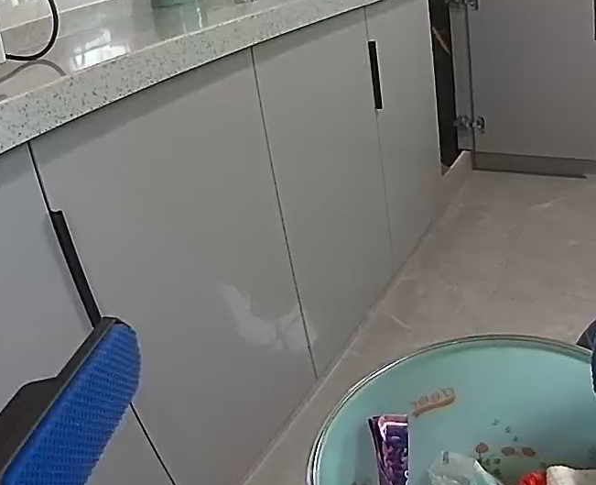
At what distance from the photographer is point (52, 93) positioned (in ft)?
1.657

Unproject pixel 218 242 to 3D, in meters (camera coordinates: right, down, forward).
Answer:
(-0.114, 0.001, 0.806)

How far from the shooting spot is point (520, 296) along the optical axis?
1.357 metres

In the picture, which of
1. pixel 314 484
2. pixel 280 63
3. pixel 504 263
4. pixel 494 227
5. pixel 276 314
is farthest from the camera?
pixel 494 227

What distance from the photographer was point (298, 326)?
3.412 feet

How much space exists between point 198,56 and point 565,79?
146.5 centimetres

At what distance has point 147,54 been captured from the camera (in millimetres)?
602

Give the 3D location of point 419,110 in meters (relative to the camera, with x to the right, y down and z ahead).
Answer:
(0.313, -0.339, 1.410)

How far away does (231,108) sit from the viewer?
78.0 centimetres

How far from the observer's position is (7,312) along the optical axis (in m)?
0.522

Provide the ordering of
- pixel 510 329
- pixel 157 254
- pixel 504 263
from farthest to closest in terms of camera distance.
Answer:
pixel 504 263, pixel 510 329, pixel 157 254

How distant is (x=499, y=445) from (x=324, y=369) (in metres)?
0.741

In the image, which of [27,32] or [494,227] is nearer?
[27,32]

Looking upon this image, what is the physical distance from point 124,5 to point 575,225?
1.424m

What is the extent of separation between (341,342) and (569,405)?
2.774 feet

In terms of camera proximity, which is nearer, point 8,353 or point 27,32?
point 8,353

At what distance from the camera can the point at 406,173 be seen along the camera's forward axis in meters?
1.396

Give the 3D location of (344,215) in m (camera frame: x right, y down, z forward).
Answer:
(0.093, -0.053, 1.132)

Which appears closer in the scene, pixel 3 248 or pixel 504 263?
pixel 3 248

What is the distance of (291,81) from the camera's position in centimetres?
89.2

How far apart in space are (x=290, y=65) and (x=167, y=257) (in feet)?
1.248

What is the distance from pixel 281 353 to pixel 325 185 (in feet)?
1.043

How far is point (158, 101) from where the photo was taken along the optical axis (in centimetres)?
65.7
